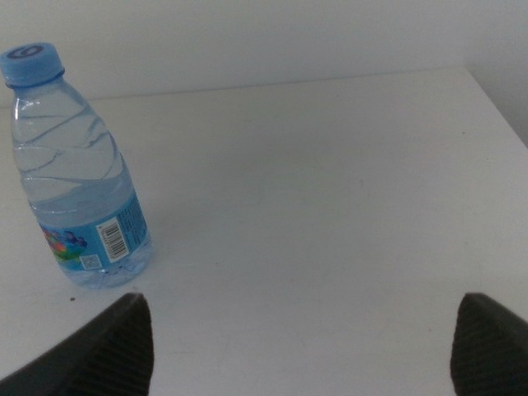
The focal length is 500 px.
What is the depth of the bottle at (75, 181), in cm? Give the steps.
Actual span: about 16.4 cm
Edges: (22, 47), (117, 284)
Apparent span = sqrt((117 - 22)^2 + (284 - 47)^2) = 255 px
Depth = focal length * actual span / apparent span = 500 * 16.4 / 255 = 32.2 cm
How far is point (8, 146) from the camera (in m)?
0.543
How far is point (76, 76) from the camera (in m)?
0.620
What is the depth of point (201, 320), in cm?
32.2
